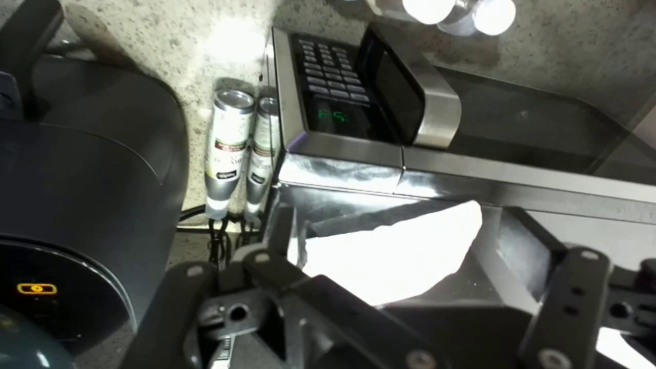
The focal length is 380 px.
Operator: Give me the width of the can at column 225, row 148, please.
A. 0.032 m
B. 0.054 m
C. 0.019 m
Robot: B. 0.054 m
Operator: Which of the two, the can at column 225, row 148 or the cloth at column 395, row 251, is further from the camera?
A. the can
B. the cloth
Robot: A. the can
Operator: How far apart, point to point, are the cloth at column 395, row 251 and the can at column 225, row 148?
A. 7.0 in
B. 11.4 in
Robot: B. 11.4 in
